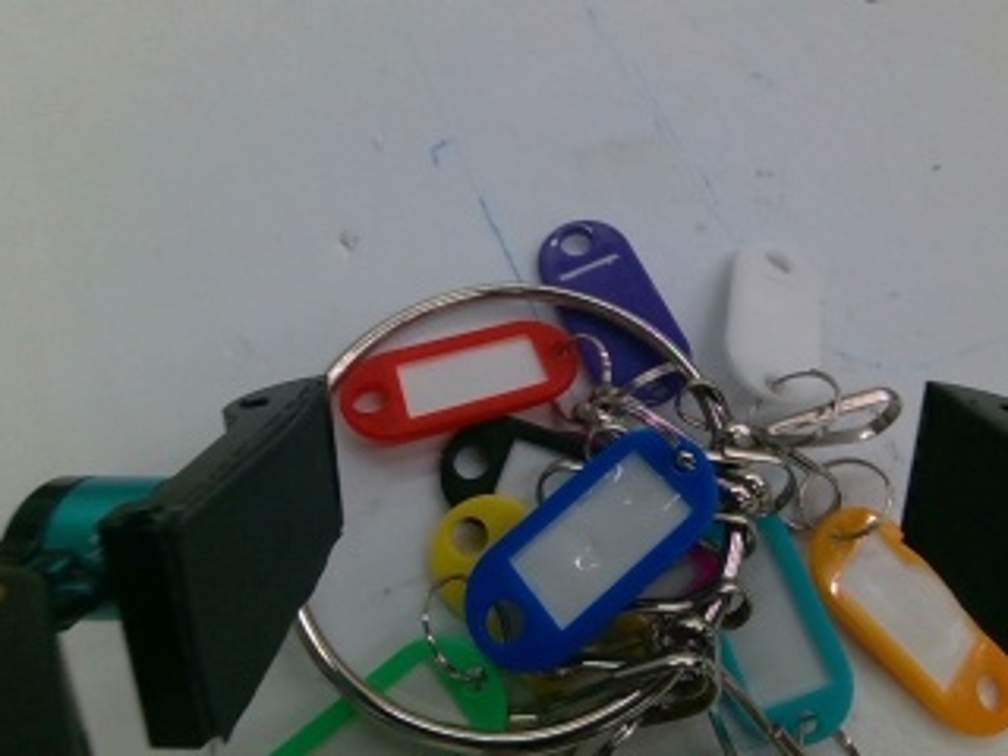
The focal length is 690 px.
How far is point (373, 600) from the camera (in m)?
0.12
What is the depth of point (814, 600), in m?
0.12
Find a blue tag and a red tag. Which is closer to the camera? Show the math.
Blue tag: at (574, 562), depth: about 11.1 cm
Red tag: at (445, 385), depth: about 13.7 cm
Compare the depths: 11.1 < 13.7
Closer to the camera: blue tag
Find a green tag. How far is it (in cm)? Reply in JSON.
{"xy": [483, 700], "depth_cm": 10.6}
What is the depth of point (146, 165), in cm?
15.7
